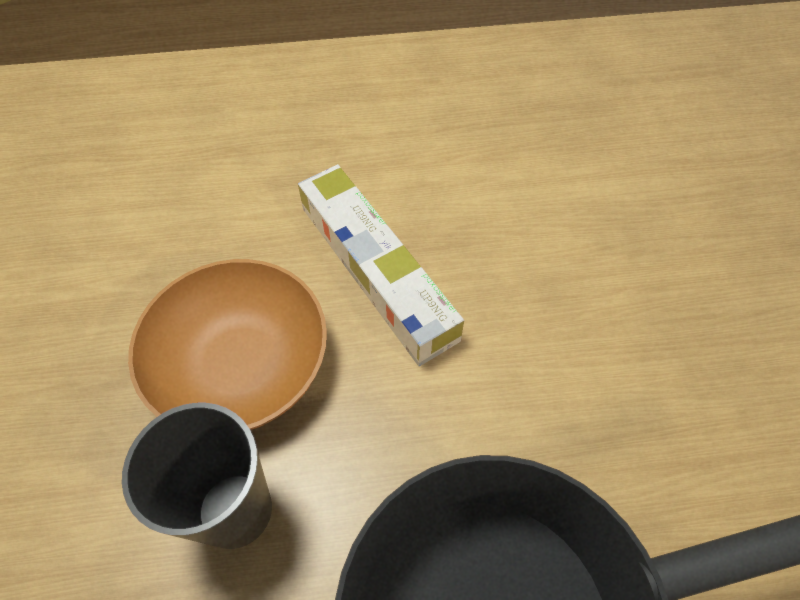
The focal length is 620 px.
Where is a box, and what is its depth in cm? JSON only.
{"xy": [381, 265], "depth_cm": 49.0}
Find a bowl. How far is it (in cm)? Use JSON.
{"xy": [229, 341], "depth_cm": 49.3}
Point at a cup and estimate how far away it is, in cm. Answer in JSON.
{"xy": [198, 477], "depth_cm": 41.4}
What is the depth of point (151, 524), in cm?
32.2
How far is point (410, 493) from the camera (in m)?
0.360
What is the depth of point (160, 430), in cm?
35.7
